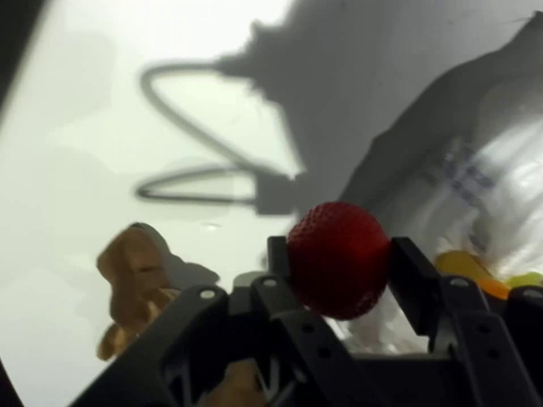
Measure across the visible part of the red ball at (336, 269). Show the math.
True span ≈ 4.5 cm
Edge pixels: (333, 318), (341, 201)
Apparent span = sqrt((341 - 333)^2 + (318 - 201)^2) = 117 px
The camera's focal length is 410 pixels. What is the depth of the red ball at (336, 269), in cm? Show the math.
Distance from the camera = focal length * true span / apparent span = 410 * 4.5 / 117 = 15.8 cm
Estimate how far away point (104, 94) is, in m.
0.276
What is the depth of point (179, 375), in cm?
9.3
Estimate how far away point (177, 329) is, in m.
0.102
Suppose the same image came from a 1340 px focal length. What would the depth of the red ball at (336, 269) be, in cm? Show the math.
Distance from the camera = focal length * true span / apparent span = 1340 * 4.5 / 117 = 51.5 cm
